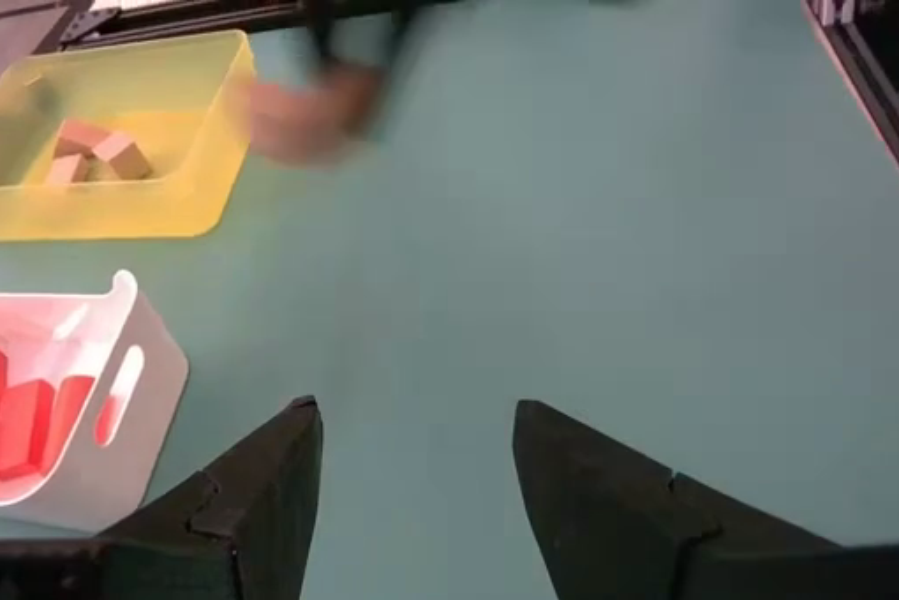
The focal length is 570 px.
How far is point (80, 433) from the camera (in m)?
0.280
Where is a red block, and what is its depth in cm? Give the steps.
Position in the image: (29, 397)
Opposite edges: (11, 478), (30, 382)
Apparent span = √((30 − 11)² + (478 − 382)²) = 98 px
True span ≈ 6.3 cm
Distance = focal length × true span ÷ apparent span = 570 × 6.3 ÷ 98 = 36.6 cm
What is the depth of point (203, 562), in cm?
5.1
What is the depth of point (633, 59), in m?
0.463
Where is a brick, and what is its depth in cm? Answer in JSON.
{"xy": [118, 150], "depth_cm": 49.3}
